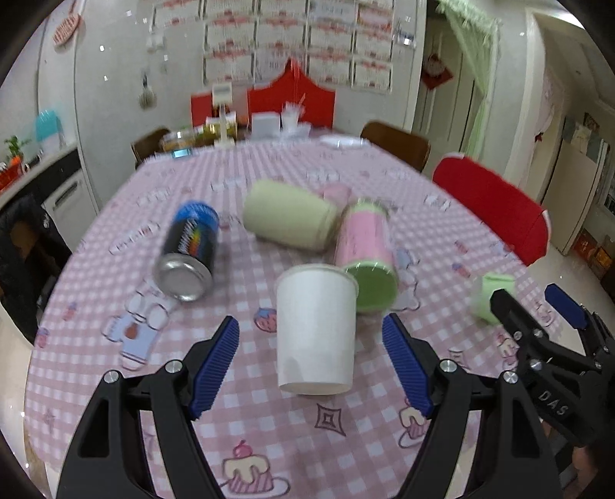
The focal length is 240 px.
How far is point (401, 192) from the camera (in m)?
0.496
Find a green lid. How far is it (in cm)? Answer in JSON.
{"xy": [374, 288], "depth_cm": 21.2}
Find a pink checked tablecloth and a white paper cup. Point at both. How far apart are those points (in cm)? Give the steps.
Pink checked tablecloth: at (115, 346), depth ≈ 17.6 cm
White paper cup: at (316, 330), depth ≈ 15.8 cm
Gap in the image plane ≈ 21.5 cm
Depth gap = 17.6 - 15.8 = 1.8 cm
Straight-line distance = √(gap in the image plane² + depth gap²) = √(21.5² + 1.8²) = 21.6 cm
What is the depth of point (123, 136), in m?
0.894
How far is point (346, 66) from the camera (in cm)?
102.7
